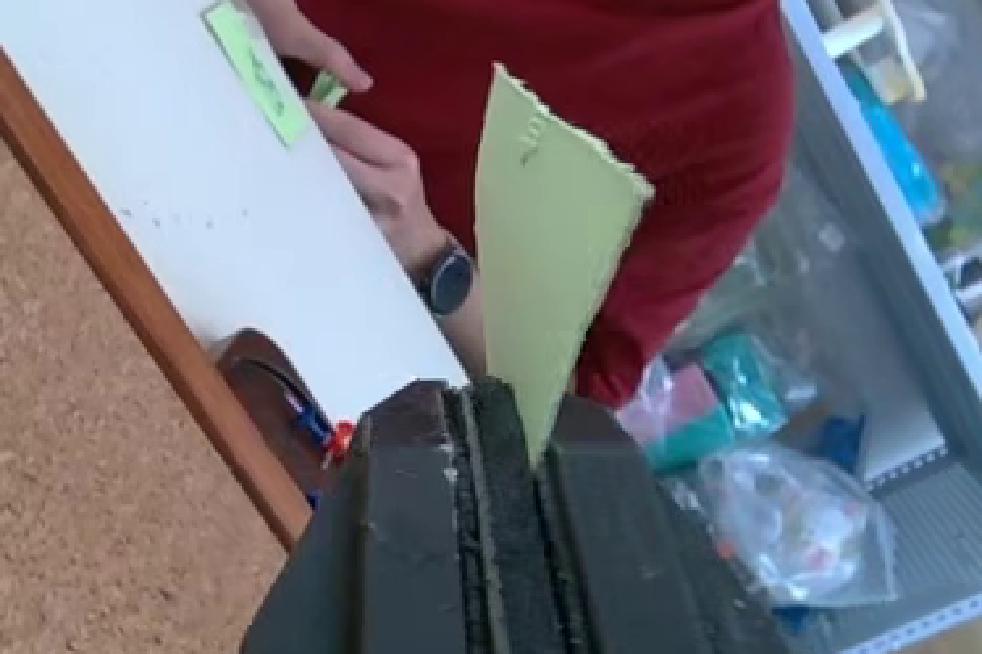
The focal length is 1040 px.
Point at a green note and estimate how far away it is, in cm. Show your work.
Position in the image: (240, 40)
Opposite edges: (218, 3), (298, 136)
Size in pixels = √((298 − 218)² + (136 − 3)²) = 155 px
Real size ≈ 8.3 cm
Distance from the camera = focal length × real size / size in pixels = 1040 × 8.3 / 155 = 55.7 cm
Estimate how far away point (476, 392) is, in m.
0.086
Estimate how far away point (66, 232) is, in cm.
26.1
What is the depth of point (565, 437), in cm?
7.6
